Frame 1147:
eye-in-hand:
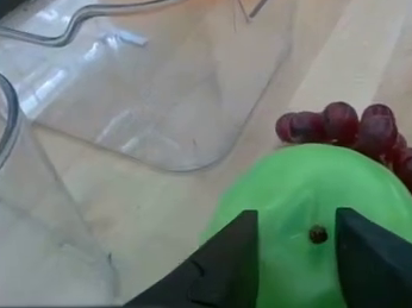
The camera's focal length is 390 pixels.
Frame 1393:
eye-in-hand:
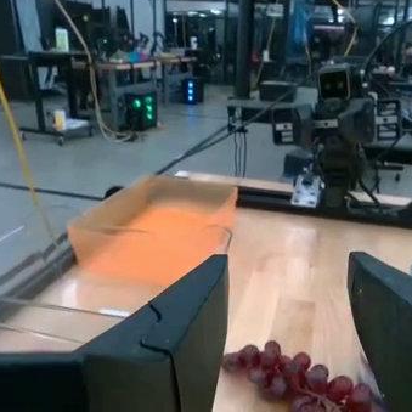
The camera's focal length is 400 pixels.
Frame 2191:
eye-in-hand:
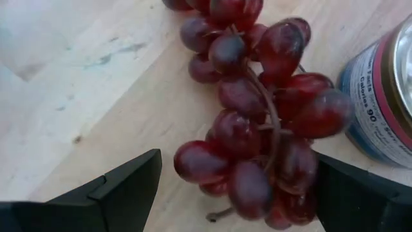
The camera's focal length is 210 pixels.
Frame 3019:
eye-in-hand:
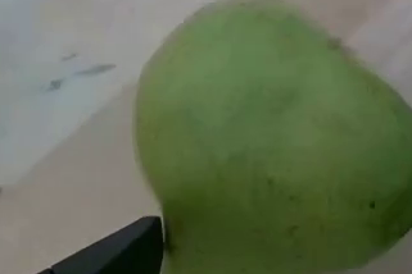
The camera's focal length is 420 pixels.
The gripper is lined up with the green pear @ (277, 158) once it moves 0.3cm left and 1.8cm up.
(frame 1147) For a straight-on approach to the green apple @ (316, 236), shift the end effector 0.6cm right and 0.4cm down.
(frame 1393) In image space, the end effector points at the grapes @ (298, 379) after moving down.
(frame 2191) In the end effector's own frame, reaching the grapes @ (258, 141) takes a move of 1.2cm right, 1.5cm up and 1.6cm back.
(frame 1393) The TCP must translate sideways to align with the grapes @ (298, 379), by 3.3cm right.
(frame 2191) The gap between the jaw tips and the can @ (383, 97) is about 8.1cm.
